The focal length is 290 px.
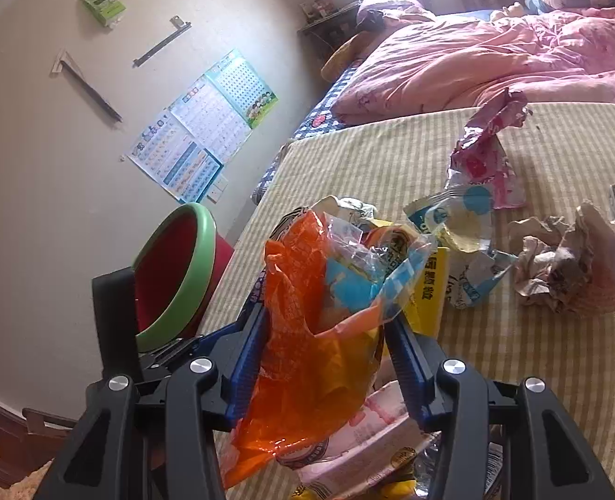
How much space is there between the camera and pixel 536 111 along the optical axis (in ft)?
0.728

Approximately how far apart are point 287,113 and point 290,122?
0.083 meters

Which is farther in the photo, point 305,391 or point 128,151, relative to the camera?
point 128,151

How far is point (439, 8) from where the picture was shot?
1637 millimetres

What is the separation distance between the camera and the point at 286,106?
2221mm

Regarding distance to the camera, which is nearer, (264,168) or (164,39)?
(164,39)

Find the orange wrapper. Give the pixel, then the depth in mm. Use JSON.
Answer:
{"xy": [307, 347], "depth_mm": 105}

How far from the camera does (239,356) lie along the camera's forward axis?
0.086 metres

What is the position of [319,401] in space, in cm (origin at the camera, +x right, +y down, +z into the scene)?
(0.4, 6.0, 10.3)

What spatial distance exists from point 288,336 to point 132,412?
0.064 meters

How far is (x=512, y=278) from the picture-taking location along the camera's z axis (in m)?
0.170

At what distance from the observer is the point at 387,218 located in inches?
10.48

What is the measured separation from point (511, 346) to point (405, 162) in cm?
22.1

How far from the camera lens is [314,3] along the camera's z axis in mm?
2121

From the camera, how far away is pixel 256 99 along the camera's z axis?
1994mm

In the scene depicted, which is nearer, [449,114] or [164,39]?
[449,114]

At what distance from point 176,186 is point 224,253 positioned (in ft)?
4.852

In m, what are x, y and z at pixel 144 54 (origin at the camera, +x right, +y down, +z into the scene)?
(-1.055, -1.204, 1.279)
